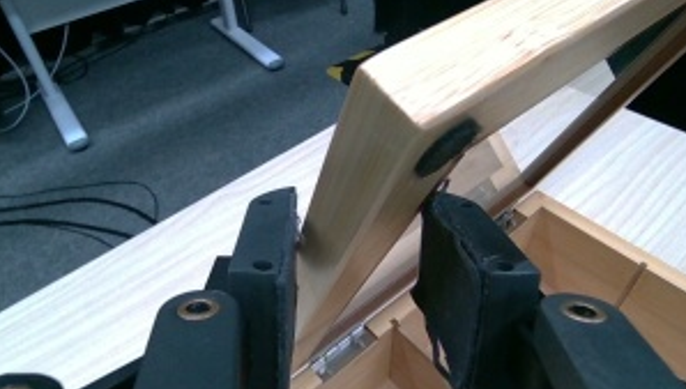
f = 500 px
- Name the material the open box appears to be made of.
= Light-coloured wood
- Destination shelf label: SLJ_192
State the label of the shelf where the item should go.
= The item should go to the shelf labelled SLJ_192.
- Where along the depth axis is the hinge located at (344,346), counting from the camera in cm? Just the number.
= 26.7
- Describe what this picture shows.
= A black robotic gripper is positioned around the raised lid of a wooden box on a pale table, with a grey carpeted floor, cables and table legs in the background.
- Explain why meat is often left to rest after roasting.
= Resting lets the juices redistribute so the meat stays moist when it is cut.
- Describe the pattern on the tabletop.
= Pale, streaky wood grain
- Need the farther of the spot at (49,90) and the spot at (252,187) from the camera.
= spot at (49,90)
